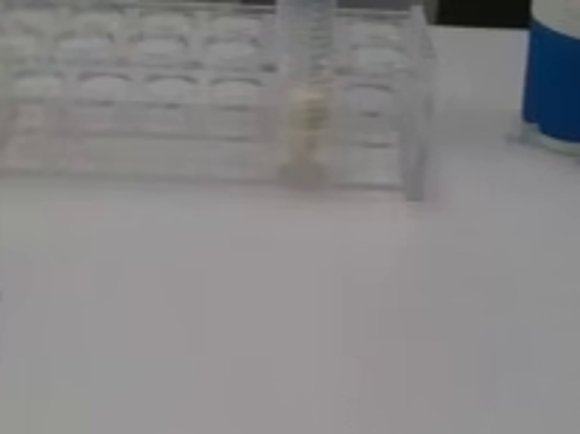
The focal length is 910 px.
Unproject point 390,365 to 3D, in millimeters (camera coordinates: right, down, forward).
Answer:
(41, 61, 371)

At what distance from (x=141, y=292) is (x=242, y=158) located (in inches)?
4.32

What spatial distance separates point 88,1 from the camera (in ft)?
1.679

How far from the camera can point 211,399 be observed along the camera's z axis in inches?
13.78

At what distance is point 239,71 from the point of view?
1.566ft

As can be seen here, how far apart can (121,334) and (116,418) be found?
5.0 centimetres

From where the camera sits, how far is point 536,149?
1.751 feet

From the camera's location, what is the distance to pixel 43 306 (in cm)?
39.3

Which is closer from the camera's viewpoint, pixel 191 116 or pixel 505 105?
pixel 191 116

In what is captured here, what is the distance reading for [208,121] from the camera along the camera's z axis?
47.0cm

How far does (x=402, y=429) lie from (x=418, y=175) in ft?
0.575

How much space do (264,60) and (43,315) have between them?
0.606ft

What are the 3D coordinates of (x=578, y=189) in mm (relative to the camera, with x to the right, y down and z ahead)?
(155, -14, 498)

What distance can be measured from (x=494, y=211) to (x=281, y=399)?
180mm

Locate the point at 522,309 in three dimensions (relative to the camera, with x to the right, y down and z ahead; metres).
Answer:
(0.103, 0.042, 0.405)

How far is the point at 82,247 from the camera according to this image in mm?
432

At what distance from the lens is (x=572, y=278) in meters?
0.427

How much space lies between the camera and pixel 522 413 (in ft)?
1.153

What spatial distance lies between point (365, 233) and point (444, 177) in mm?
73
